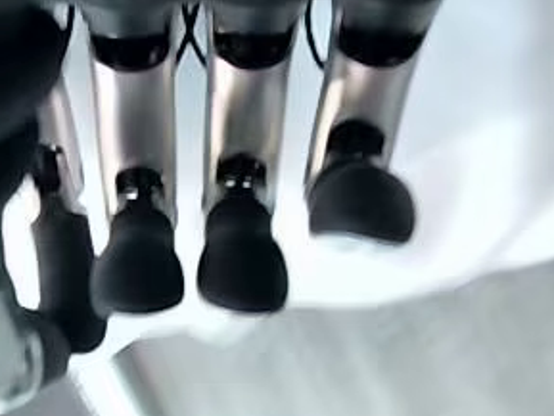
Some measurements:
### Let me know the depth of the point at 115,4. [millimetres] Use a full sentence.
The range from the camera to the point at 115,4 is 81 mm.

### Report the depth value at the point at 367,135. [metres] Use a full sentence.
From where the picture was taken, the point at 367,135 is about 0.14 m away.

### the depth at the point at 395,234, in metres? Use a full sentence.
From the lens, the point at 395,234 is about 0.13 m away.

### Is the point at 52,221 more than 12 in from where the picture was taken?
No.

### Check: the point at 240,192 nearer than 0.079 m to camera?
No.

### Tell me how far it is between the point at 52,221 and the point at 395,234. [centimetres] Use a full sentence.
From the point at 52,221 to the point at 395,234 it is 10 cm.

